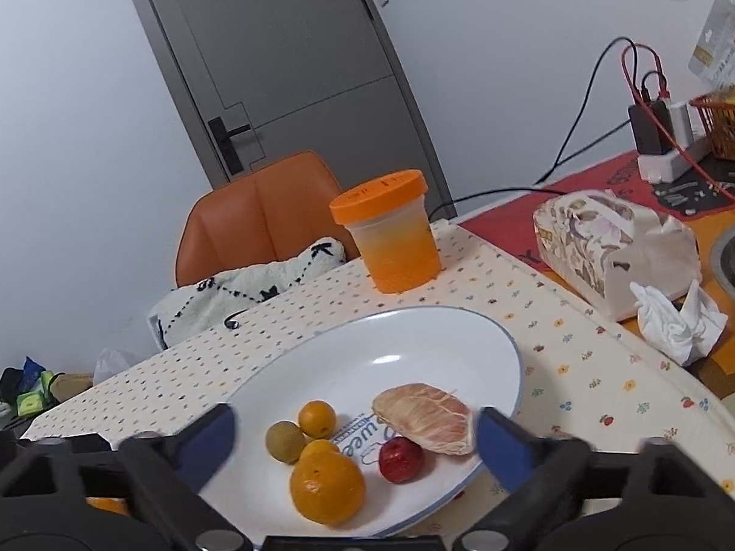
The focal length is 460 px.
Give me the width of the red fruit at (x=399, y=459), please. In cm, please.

2.3 cm

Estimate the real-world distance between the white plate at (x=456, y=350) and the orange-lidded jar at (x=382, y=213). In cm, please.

18.0 cm

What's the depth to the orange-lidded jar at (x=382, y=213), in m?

0.419 m

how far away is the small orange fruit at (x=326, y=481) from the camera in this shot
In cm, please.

20.7 cm

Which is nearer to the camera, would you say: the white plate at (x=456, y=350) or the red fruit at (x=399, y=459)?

The red fruit

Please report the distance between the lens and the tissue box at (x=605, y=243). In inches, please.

10.4 in

